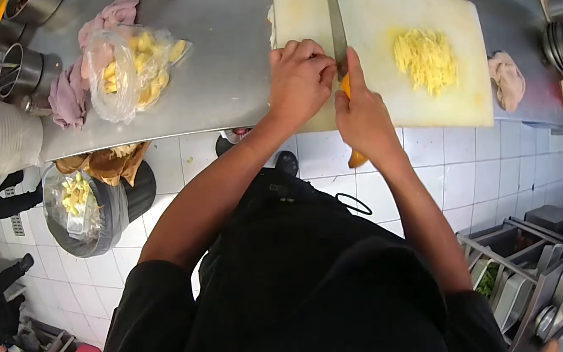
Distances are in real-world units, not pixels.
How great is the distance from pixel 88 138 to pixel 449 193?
1.76 m

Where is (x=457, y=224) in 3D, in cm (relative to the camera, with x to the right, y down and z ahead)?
(119.1, 33.1, 144.5)

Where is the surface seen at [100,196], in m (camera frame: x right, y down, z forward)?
(-0.618, 0.065, 0.721)

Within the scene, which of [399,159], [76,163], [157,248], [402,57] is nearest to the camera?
[157,248]

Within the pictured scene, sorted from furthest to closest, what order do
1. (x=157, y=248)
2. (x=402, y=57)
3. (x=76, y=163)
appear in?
(x=76, y=163) > (x=402, y=57) > (x=157, y=248)

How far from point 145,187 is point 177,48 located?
96.8 cm

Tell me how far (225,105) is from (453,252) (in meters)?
0.41

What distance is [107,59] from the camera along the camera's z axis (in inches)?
13.53

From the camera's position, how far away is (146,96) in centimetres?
37.9

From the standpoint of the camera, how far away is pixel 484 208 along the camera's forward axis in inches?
56.65

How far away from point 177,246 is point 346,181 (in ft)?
3.91

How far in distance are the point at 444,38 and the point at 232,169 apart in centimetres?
46.1

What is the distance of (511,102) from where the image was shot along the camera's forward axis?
42.2cm

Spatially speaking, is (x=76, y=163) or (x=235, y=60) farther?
(x=76, y=163)

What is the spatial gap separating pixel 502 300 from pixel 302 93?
1506 mm

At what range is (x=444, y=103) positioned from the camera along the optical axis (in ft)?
1.34

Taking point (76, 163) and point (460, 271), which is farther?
point (76, 163)

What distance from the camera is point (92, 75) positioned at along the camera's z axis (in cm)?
34.0

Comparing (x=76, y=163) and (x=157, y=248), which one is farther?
(x=76, y=163)

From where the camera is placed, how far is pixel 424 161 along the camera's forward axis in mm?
1350

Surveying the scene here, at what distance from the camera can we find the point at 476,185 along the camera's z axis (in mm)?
1402

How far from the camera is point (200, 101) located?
1.375 ft

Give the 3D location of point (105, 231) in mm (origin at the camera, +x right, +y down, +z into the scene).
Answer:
(-626, 193, 747)
